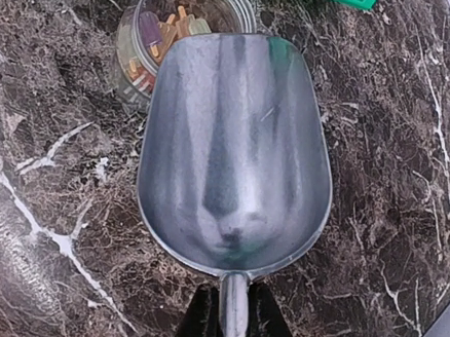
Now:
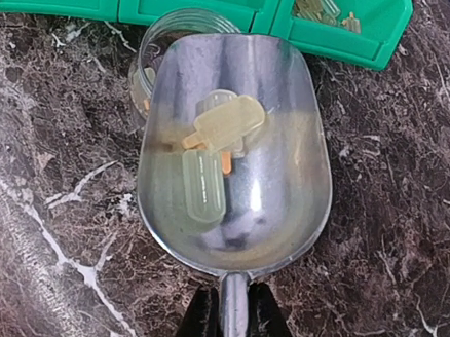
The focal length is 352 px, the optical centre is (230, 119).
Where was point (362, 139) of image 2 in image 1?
[341, 106]
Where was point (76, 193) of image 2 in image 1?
[49, 158]
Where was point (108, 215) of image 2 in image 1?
[83, 180]
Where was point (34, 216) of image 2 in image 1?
[4, 183]
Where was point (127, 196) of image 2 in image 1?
[104, 160]
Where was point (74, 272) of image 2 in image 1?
[49, 242]
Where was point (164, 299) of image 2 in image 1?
[142, 266]
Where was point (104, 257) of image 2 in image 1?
[80, 225]
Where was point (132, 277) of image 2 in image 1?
[109, 245]
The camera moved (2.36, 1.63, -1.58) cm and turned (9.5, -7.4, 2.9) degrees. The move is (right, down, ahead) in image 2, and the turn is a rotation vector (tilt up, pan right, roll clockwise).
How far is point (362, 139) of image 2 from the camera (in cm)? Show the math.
Match in image 1: (341, 106)
Lens distortion: too large to triangulate
Depth by eye ≈ 35.3 cm
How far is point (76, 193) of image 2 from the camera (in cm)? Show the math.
Match in image 1: (49, 158)
Lens distortion: too large to triangulate
Depth by eye ≈ 27.0 cm
